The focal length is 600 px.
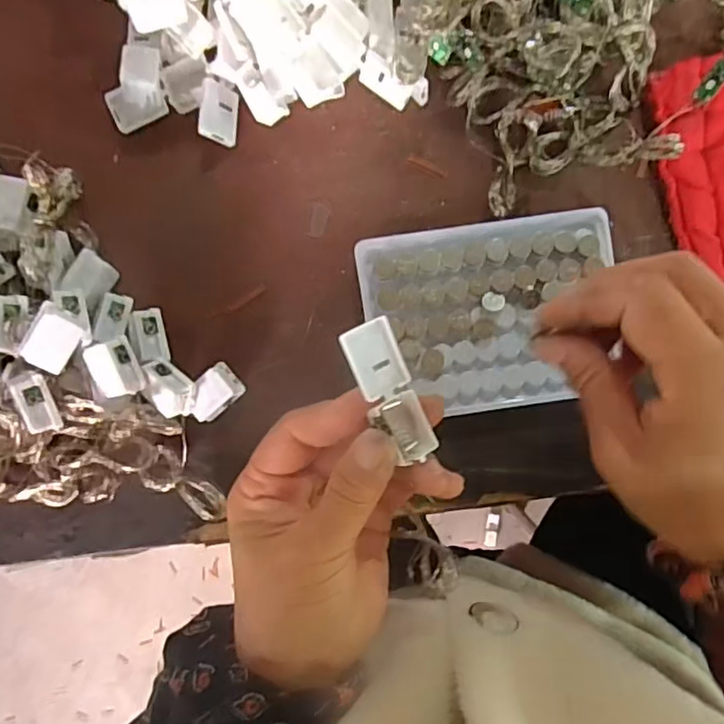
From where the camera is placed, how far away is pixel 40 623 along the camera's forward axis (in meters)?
1.014

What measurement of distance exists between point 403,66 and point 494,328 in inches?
5.22

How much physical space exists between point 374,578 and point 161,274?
0.635 feet

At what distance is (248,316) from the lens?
32.6cm

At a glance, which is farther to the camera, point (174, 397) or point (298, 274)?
point (298, 274)

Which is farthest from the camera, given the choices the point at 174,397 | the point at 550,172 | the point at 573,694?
the point at 550,172

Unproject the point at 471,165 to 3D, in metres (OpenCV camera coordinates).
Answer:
(0.059, -0.100, 0.329)

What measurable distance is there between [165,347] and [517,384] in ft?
0.590

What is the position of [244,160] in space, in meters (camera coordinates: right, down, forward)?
(-0.060, -0.102, 0.335)

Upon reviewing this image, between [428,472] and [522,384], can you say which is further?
[522,384]

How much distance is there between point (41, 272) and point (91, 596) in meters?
0.939

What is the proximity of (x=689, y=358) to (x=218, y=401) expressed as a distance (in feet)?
0.691

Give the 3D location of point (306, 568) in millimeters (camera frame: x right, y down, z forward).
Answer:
(-21, 81, 223)

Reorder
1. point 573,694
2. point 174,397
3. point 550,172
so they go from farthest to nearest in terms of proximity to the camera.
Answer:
point 550,172 > point 174,397 > point 573,694

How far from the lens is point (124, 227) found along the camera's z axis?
1.094 ft

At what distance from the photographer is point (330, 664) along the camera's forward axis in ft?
0.780

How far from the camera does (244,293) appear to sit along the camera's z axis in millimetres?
328

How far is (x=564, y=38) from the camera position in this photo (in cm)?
30.6

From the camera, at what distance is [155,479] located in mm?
309

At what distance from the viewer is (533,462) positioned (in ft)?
1.048

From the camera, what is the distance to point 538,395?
30.4cm

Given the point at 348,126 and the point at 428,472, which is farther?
the point at 348,126

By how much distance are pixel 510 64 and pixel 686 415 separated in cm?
21.1
